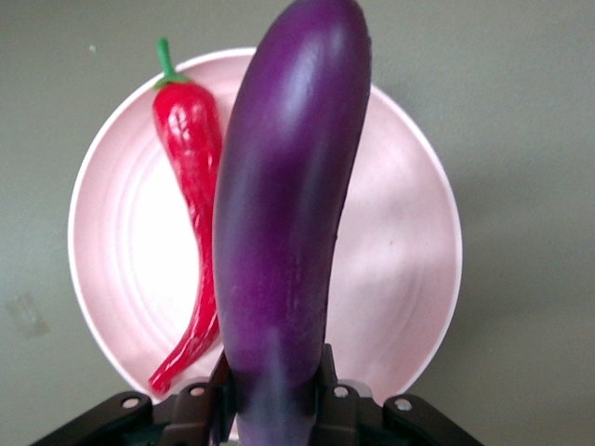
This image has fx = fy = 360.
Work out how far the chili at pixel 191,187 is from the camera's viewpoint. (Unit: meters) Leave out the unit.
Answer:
0.175
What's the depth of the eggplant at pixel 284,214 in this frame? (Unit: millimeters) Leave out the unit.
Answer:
82
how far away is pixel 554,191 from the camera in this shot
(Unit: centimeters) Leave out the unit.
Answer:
17.5
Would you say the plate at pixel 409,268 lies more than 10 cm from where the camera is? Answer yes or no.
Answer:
yes
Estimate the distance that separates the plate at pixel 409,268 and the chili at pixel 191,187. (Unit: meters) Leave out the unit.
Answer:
0.114
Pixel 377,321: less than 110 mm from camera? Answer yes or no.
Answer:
no
